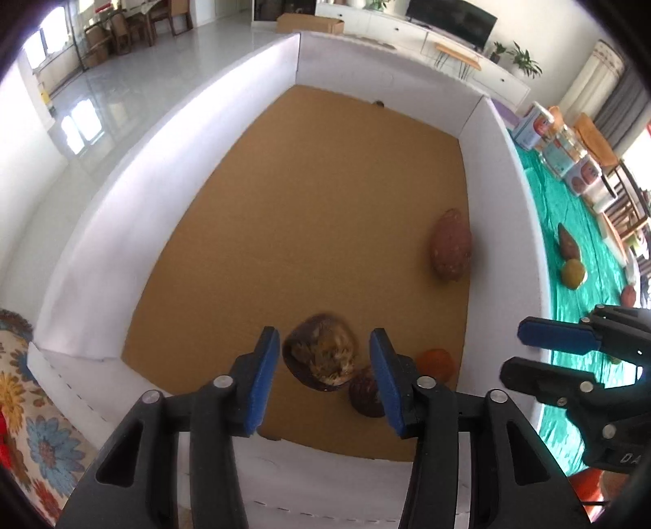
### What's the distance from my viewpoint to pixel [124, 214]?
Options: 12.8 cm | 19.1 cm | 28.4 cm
12.8 cm

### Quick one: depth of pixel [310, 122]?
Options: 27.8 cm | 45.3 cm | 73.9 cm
27.8 cm

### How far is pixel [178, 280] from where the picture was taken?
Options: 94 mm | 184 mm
184 mm

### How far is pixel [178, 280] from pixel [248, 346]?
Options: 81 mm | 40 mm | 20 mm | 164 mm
81 mm

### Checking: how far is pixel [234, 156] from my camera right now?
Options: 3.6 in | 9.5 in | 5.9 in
9.5 in

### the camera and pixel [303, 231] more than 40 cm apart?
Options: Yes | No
No

